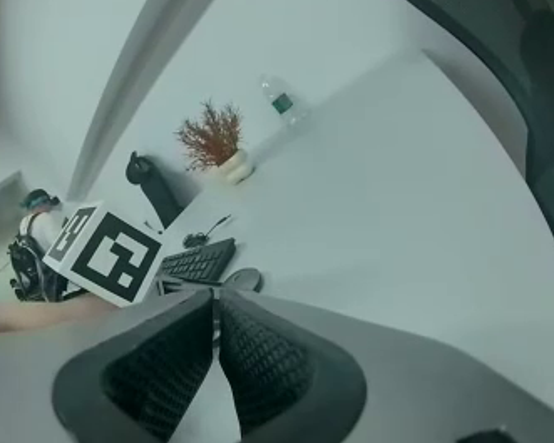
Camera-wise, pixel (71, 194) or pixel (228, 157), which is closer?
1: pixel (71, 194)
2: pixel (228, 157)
2
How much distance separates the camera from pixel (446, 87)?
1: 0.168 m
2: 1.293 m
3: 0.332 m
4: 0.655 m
3
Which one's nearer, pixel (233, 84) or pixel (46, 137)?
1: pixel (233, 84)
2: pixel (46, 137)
1
